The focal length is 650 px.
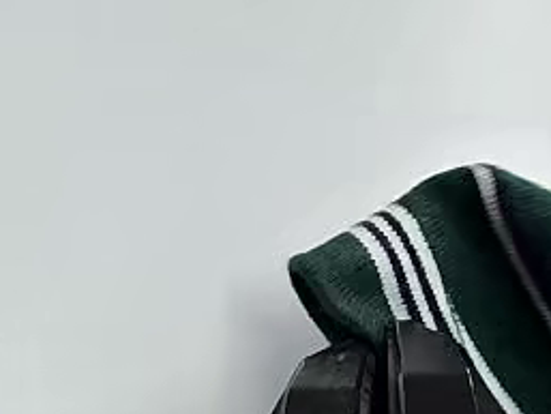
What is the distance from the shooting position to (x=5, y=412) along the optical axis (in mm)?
115

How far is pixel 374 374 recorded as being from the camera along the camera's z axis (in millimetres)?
79

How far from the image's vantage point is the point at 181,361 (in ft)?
0.404

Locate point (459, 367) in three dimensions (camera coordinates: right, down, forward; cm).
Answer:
(2.2, 1.9, 7.3)

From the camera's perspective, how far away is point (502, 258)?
107mm

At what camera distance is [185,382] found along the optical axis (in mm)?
121

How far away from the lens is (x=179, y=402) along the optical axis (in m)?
0.118

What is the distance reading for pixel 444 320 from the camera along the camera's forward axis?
101 millimetres

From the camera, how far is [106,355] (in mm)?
123

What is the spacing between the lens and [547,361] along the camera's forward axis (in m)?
0.108
